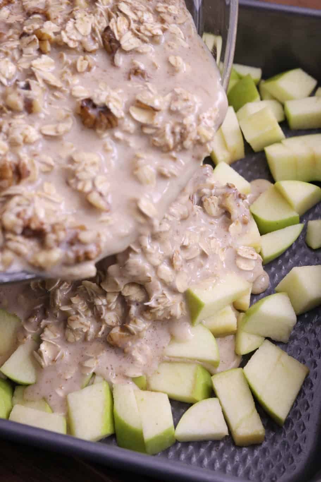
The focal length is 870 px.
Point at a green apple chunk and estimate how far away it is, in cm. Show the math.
Position in the image: (275, 379)
Endpoints: (265, 339), (283, 422)
Span in pixels = √((283 − 265)² + (422 − 339)²) = 85 px
True span ≈ 3.3 cm
Depth = focal length × true span / span in pixels = 870 × 3.3 / 85 = 33.8 cm
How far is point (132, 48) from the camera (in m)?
0.308
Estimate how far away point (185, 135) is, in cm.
29.4
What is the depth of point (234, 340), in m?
0.352
